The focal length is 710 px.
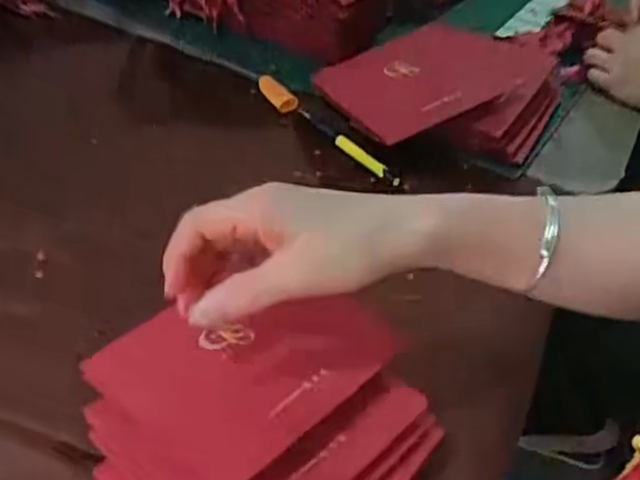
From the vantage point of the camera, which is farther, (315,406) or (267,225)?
(315,406)

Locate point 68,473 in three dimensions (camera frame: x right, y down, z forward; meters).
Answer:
(-0.143, 0.133, 0.408)

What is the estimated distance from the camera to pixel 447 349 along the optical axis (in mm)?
463

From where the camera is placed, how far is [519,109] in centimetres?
64.2

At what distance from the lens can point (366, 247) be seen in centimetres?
35.5

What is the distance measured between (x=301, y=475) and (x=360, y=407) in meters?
0.047

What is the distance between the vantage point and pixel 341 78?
2.377 ft

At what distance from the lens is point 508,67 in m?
0.737

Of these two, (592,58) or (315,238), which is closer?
(315,238)

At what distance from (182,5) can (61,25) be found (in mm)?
127

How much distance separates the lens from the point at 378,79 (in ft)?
2.391

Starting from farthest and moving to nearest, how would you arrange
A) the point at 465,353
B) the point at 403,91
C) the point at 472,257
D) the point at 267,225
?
the point at 403,91
the point at 465,353
the point at 472,257
the point at 267,225

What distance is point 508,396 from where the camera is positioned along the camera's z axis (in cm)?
48.2

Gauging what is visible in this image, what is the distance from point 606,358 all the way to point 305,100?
35.8 centimetres

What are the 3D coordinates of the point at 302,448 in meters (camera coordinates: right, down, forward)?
(-0.009, 0.109, 0.372)

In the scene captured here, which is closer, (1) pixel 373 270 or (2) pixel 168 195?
(1) pixel 373 270

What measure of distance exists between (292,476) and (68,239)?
0.265 metres

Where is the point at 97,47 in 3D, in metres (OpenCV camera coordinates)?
(-0.232, -0.201, 0.749)

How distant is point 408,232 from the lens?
361 millimetres

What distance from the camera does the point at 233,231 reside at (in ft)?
1.126

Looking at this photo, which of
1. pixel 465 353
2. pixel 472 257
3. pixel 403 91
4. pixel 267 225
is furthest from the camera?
pixel 403 91

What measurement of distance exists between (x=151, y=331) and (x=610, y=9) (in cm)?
62.5

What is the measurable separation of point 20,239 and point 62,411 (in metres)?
0.149
